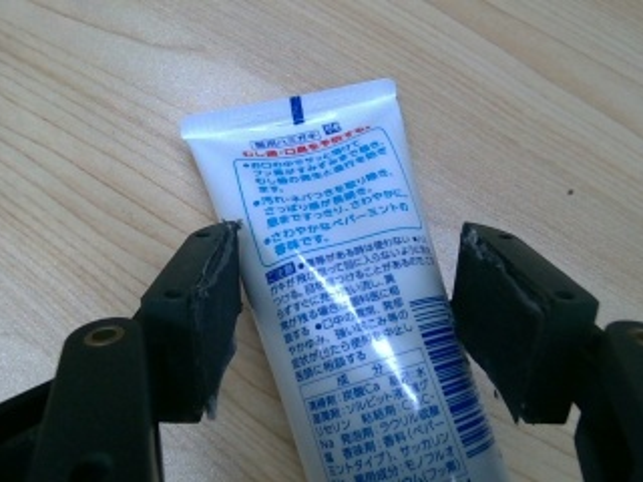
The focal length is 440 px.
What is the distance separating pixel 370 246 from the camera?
9.7 cm

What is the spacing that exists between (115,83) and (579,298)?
0.423 feet

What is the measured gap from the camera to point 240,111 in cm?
11.8

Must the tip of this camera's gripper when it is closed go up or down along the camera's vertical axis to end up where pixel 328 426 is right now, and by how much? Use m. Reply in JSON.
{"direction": "down", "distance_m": 0.030}

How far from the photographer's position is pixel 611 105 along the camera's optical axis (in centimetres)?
14.3

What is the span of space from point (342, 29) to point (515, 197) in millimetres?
75

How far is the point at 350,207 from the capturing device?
0.340 ft

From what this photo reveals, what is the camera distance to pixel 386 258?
0.096m

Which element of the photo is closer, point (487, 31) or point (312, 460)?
point (312, 460)

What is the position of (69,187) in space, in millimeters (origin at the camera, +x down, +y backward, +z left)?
(-15, -119, 70)

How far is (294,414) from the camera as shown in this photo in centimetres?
9.3

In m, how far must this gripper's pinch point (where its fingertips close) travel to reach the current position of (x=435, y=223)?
0.033

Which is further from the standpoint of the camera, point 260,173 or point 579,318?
point 260,173

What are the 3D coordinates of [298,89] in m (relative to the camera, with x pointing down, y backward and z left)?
(-0.046, -0.133, 0.007)

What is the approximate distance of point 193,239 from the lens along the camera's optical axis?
87 mm

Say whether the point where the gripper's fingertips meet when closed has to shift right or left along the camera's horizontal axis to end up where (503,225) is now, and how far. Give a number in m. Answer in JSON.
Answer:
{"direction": "right", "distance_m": 0.047}

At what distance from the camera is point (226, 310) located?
84 mm

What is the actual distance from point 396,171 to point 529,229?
5.0cm

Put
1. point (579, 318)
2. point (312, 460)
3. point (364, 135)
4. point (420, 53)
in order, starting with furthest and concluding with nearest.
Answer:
point (420, 53) > point (364, 135) > point (312, 460) > point (579, 318)

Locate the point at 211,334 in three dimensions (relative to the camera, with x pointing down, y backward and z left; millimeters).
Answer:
(16, -74, 19)

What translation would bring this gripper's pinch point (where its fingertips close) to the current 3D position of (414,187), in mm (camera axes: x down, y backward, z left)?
(-20, -1, -18)

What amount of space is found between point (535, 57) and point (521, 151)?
0.034 m

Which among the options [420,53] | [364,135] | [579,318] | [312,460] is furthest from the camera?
[420,53]

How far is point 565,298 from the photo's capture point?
6.6 centimetres

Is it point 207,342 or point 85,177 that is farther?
point 85,177

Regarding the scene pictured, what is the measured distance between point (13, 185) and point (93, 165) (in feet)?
0.072

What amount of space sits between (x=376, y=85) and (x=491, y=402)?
0.094 meters
